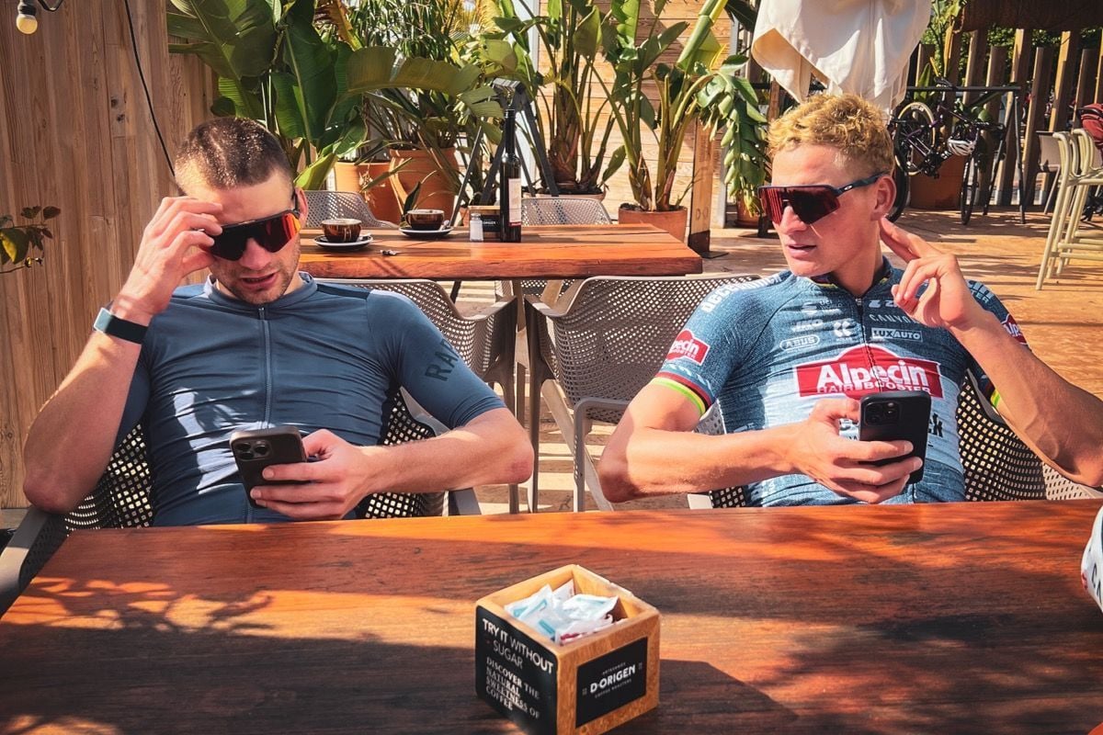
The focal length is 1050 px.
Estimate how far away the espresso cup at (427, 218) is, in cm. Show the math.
Endpoints: (405, 219), (445, 219)
Real size ≈ 17.2 cm
Size in the image = 445 − 405 = 40 px
Depth = focal length × real size / size in the image = 1050 × 17.2 / 40 = 451.5 cm
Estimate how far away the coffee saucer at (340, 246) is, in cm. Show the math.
Endpoints: (314, 243), (373, 240)
Real size ≈ 22.6 cm
Size in the image = √((373 − 314)² + (243 − 240)²) = 59 px
Depth = focal length × real size / size in the image = 1050 × 22.6 / 59 = 402.2 cm
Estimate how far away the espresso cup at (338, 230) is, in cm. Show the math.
Endpoints: (321, 228), (361, 228)
Real size ≈ 15.8 cm
Size in the image = 361 − 321 = 40 px
Depth = focal length × real size / size in the image = 1050 × 15.8 / 40 = 414.8 cm
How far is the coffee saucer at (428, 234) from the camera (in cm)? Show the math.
Endpoints: (400, 232), (452, 231)
Real size ≈ 22.3 cm
Size in the image = √((452 − 400)² + (232 − 231)²) = 52 px
Depth = focal length × real size / size in the image = 1050 × 22.3 / 52 = 450.3 cm
